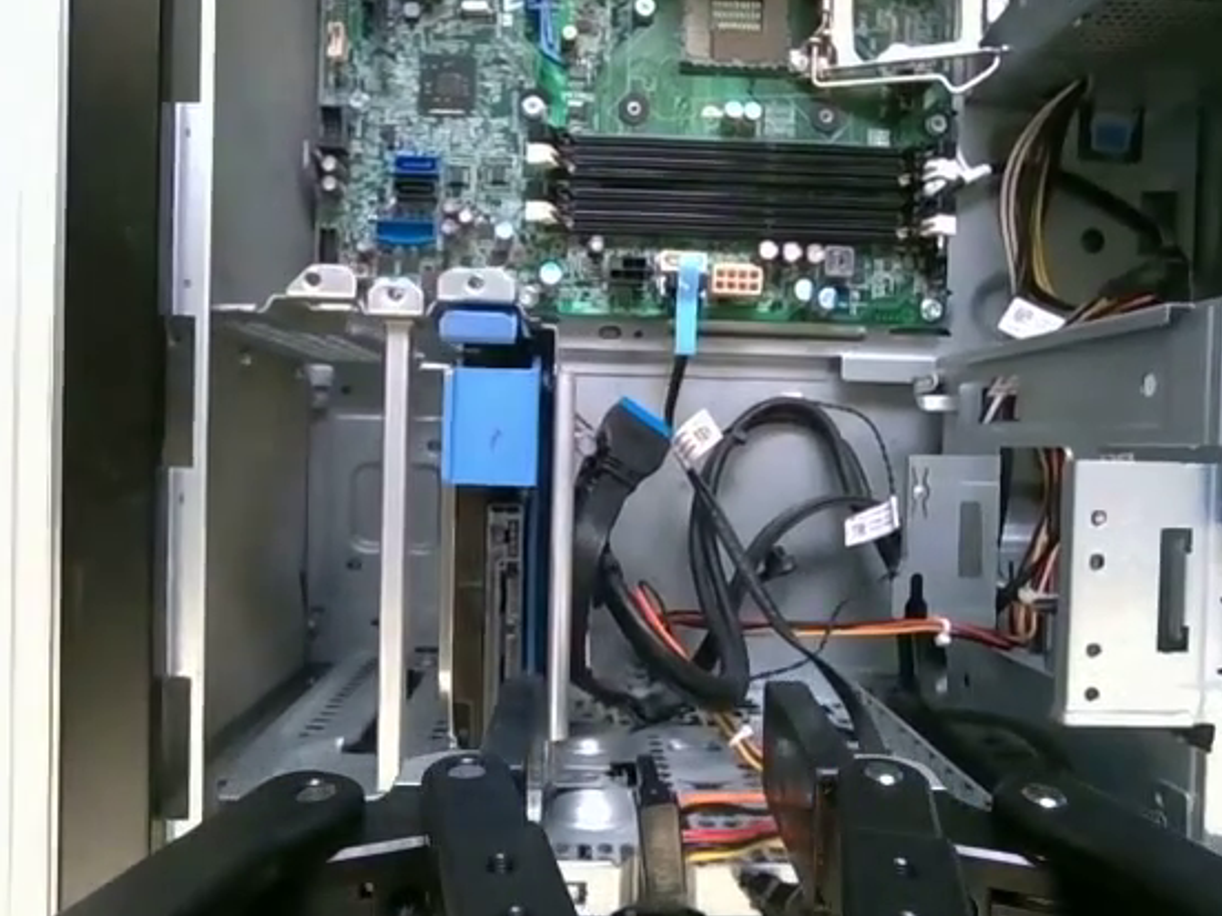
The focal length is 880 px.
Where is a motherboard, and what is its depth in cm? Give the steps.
Position in the image: (575, 107)
Endpoints: (320, 120), (955, 128)
Span in pixels = sqrt((955 - 320)**2 + (128 - 120)**2) = 635 px
Real span ~ 24.4 cm
Distance = focal length * real span / span in pixels = 880 * 24.4 / 635 = 33.8 cm
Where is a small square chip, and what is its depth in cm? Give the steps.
Position in the image: (446, 74)
Endpoints: (446, 56), (446, 114)
Span in pixels = 114 - 56 = 58 px
Real span ~ 2.2 cm
Distance = focal length * real span / span in pixels = 880 * 2.2 / 58 = 33.4 cm
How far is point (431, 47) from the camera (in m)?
0.335
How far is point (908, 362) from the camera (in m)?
0.347
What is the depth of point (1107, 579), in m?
0.199
